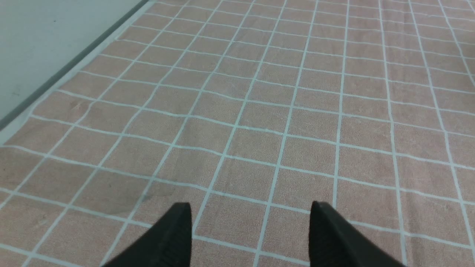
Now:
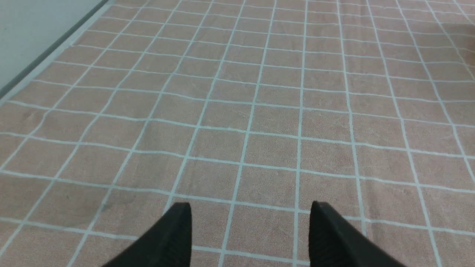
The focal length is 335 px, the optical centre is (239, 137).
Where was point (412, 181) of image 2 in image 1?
[456, 197]
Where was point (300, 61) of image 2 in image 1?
[340, 66]
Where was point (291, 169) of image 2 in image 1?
[329, 175]
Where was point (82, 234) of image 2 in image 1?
[122, 222]
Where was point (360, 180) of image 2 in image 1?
[401, 192]
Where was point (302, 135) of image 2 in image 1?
[341, 141]
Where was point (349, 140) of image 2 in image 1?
[390, 150]
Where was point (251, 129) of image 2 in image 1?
[289, 132]
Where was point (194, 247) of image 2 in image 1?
[230, 244]
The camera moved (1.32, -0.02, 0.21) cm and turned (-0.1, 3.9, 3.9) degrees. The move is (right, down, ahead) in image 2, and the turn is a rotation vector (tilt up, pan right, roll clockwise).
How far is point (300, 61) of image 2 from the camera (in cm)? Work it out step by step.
In image 1: (340, 66)
Lens distortion: small
Corrected for the turn = (340, 66) rotated by (0.1, -3.9, -3.9) degrees = (311, 61)
Parallax in x = 311 - 300 = 11 px
Pixels from centre = 311 - 239 = 72 px
Depth = (focal length * move right - pixels from centre * move ahead) / parallax = (335 * 1.32 - 72 * 0.21) / 11 = (442.2 - 15.12) / 11 = 427.08 / 11 = 38.8 cm
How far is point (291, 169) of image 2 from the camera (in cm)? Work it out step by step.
In image 1: (329, 175)
Lens distortion: small
Corrected for the turn = (329, 175) rotated by (0.1, -3.9, -3.9) degrees = (307, 168)
Parallax in x = 307 - 291 = 16 px
Pixels from centre = 307 - 239 = 68 px
Depth = (focal length * move right - pixels from centre * move ahead) / parallax = (335 * 1.32 - 68 * 0.21) / 16 = (442.2 - 14.28) / 16 = 427.92 / 16 = 26.7 cm
